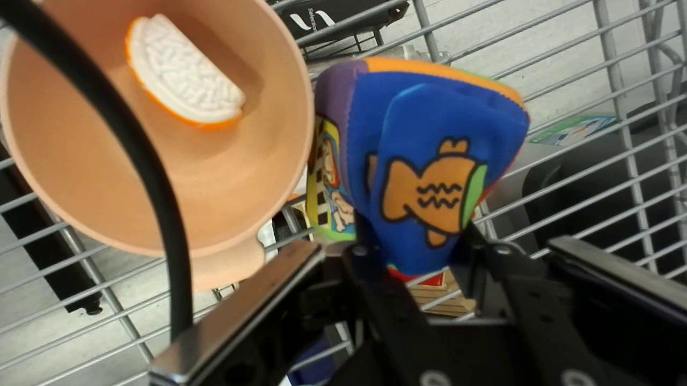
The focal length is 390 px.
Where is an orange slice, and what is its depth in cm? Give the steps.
Position in the image: (182, 70)
Edge pixels: (155, 101), (202, 52)
Span in the image = √((202 - 155)² + (101 - 52)²) = 68 px
Actual span ≈ 3.0 cm
Distance = focal length · actual span / span in the image = 390 · 3.0 / 68 = 17.2 cm
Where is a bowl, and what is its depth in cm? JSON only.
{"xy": [231, 177], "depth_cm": 21.1}
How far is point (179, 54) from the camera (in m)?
0.175
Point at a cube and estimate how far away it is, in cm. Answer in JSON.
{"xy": [451, 156], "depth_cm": 12.8}
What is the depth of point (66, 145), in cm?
17.3
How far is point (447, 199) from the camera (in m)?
0.133
